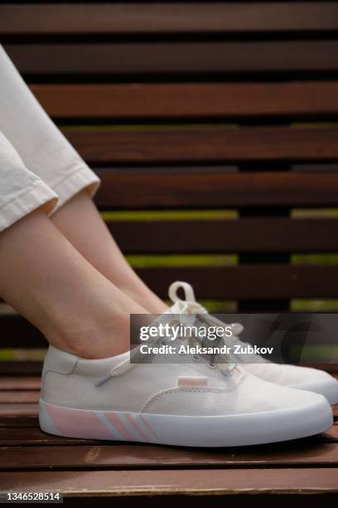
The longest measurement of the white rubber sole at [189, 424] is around twenty-six centimetres.
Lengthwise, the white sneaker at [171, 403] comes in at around twenty-six centimetres.
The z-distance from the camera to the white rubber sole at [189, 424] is seventy-eight centimetres.
